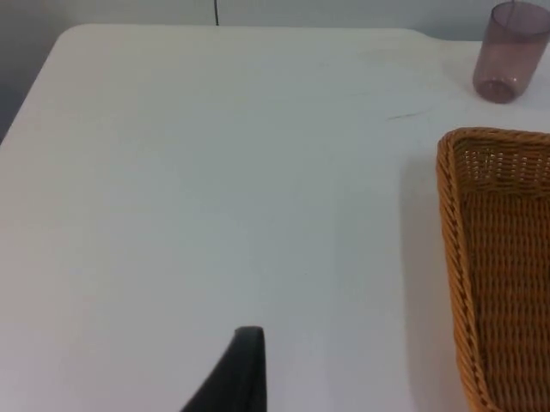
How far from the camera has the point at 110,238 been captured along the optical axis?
0.511 m

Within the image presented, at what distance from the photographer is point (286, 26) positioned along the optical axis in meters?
0.778

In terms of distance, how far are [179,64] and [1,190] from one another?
0.283 m

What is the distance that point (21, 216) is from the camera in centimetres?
52.9

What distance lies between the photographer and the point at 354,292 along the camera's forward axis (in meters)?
0.472

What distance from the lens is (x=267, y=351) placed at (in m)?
0.434

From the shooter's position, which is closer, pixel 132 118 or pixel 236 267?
pixel 236 267

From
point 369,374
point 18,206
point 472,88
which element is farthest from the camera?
point 472,88

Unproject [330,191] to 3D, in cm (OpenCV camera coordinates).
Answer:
(5.5, -2.5, 55.5)

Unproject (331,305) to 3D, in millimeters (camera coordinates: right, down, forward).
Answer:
(46, 80, 463)

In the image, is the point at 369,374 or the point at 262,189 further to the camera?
the point at 262,189

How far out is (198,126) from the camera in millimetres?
625

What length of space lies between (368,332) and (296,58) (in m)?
0.421

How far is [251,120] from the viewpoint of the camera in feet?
2.076

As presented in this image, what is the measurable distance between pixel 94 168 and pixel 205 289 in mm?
206

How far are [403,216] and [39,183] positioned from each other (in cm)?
38.1

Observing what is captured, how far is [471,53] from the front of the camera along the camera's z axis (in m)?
0.729

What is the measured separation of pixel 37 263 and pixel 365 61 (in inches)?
18.94

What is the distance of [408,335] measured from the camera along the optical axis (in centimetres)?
44.5

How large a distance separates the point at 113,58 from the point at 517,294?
1.891 ft

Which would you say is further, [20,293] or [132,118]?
[132,118]

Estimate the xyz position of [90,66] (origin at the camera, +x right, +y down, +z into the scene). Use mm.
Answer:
(-249, -198, 707)

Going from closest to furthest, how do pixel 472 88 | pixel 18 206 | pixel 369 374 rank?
1. pixel 369 374
2. pixel 18 206
3. pixel 472 88
